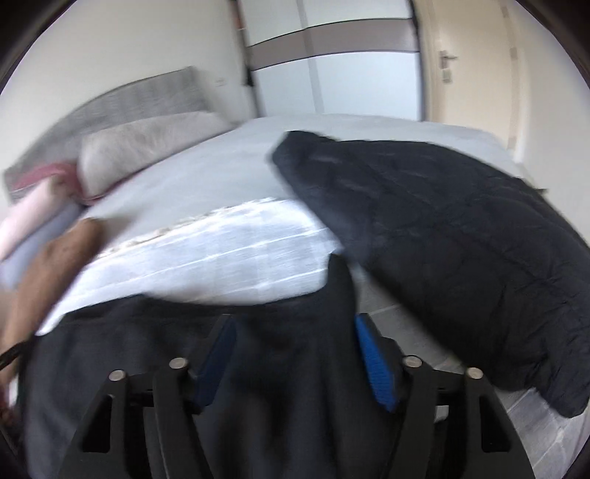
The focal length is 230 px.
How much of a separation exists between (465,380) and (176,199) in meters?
0.563

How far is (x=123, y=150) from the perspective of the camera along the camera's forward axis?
75.6cm

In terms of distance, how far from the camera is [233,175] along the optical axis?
0.497 m

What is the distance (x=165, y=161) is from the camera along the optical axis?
863 millimetres

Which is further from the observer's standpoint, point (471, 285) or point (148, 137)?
point (148, 137)

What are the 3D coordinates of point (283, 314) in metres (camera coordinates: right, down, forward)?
(-0.011, 0.050, 0.195)

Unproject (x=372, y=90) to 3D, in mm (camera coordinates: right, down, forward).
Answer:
(525, -1143, 1169)

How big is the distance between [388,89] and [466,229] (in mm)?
1495

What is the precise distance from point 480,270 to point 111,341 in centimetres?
36.2

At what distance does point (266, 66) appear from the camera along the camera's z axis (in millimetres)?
1478

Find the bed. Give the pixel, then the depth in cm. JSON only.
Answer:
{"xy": [206, 173], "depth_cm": 55.4}

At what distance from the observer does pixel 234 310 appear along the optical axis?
0.695 ft

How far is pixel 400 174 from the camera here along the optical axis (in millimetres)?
272

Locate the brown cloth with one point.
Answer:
[51, 273]

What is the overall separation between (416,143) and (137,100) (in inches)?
67.74

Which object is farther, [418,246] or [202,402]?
[418,246]

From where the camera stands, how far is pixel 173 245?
32.4cm

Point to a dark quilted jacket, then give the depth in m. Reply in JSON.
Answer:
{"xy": [461, 251], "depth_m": 0.161}

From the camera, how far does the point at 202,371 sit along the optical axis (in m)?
0.069

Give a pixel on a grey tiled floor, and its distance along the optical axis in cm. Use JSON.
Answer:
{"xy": [416, 332], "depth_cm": 16.4}

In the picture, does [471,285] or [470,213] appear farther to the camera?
[470,213]
